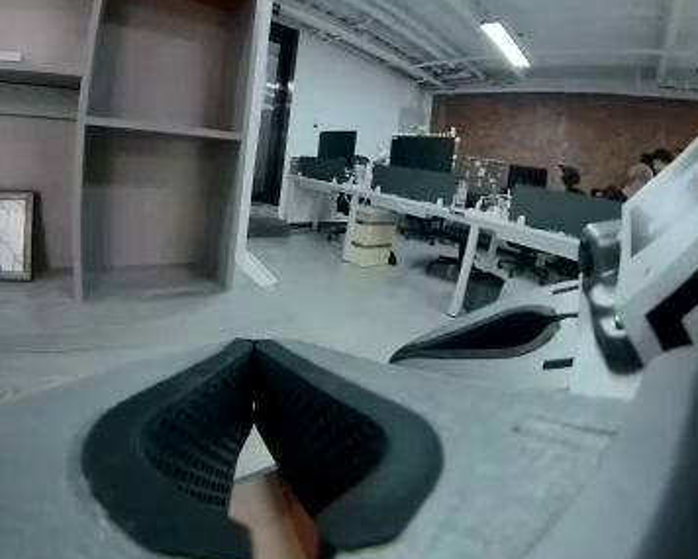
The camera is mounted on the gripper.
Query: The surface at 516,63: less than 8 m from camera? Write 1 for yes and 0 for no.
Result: 1
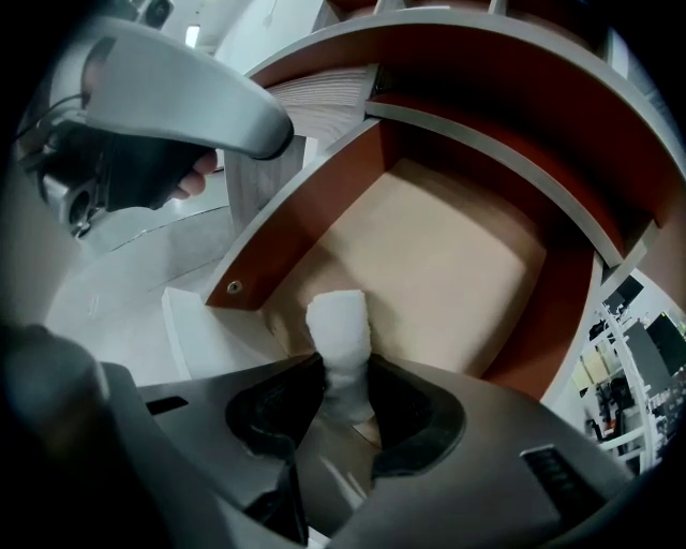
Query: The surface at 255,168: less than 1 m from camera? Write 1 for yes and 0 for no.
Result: 1
